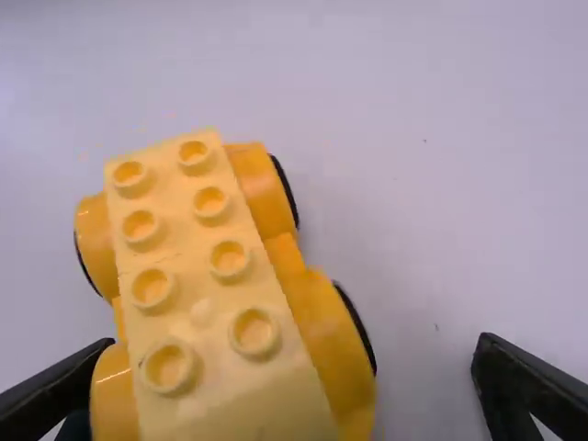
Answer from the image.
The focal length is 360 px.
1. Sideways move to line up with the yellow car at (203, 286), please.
About 1.9 cm to the left.
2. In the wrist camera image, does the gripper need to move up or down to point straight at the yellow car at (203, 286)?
Move up in the image.
